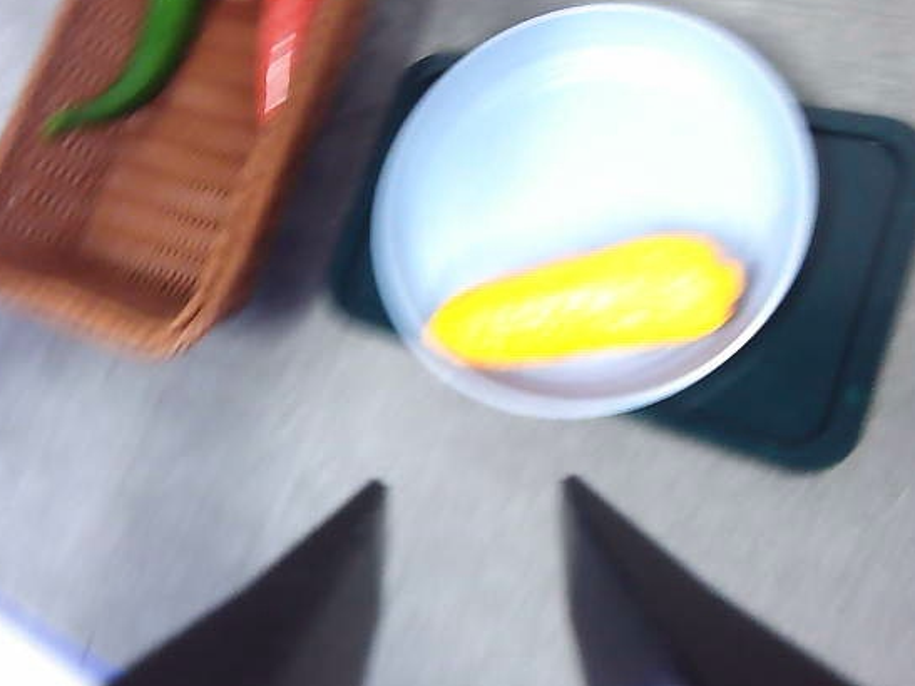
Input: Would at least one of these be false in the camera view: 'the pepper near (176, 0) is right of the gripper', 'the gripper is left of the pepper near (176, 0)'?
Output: Yes.
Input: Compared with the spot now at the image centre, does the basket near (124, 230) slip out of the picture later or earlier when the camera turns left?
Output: Later.
